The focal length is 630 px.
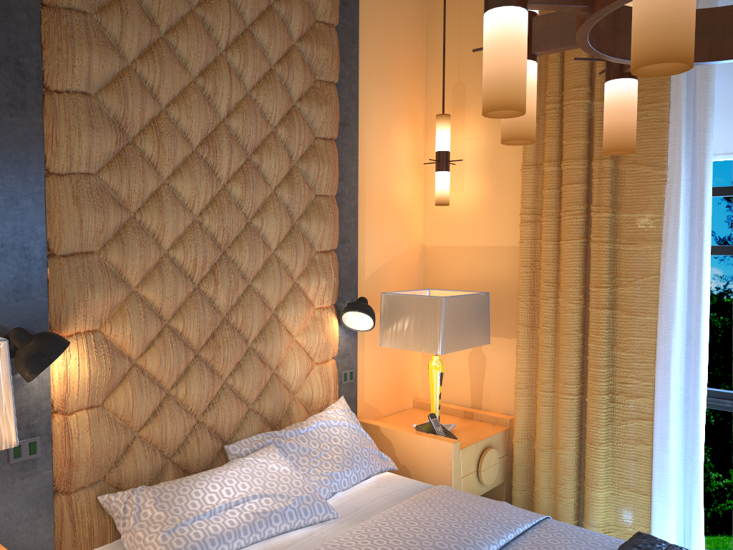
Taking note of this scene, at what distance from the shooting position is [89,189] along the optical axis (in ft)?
7.68

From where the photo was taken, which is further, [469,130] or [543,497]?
[469,130]

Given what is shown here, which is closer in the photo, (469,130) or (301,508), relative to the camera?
(301,508)

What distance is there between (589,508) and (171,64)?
9.49 ft

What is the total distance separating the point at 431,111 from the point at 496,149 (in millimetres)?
548

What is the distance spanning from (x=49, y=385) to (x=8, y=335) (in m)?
0.24

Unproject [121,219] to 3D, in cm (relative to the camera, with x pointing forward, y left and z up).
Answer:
(246, 95, 27)

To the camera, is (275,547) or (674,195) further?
(674,195)

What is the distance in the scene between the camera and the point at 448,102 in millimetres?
3963

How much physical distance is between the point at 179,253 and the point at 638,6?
2.10 m

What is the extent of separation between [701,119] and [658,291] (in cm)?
83

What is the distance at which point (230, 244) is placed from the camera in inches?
113

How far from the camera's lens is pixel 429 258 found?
4.11 m

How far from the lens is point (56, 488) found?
2356mm

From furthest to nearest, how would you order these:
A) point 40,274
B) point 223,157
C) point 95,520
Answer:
point 223,157 → point 95,520 → point 40,274

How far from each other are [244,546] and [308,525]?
11.4 inches

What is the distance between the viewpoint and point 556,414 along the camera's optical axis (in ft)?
11.1

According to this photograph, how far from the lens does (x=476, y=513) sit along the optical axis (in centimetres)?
260

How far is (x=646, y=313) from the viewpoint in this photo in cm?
311

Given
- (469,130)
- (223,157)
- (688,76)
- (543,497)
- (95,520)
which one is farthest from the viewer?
(469,130)

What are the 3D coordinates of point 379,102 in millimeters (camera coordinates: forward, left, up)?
(3734, -74, 1091)

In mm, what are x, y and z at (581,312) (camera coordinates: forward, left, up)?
(3289, -1115, -126)

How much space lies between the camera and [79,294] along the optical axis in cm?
232
